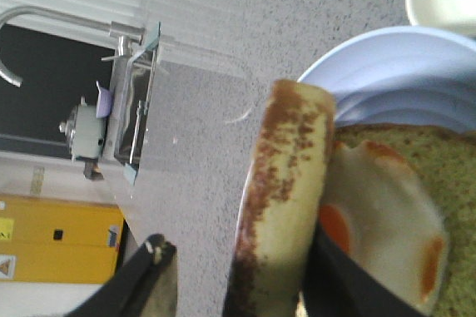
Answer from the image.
For the jaws to reach the bread at pixel (284, 210), they need to travel 0.010 m to the right, 0.025 m up and 0.014 m back.
Moving straight along its axis, the tool tip reaches the level of the fried egg at pixel (379, 219) after 0.043 m.
Seen from the wrist camera, the fried egg at pixel (379, 219) is offset from the fingertips by 0.056 m to the right.
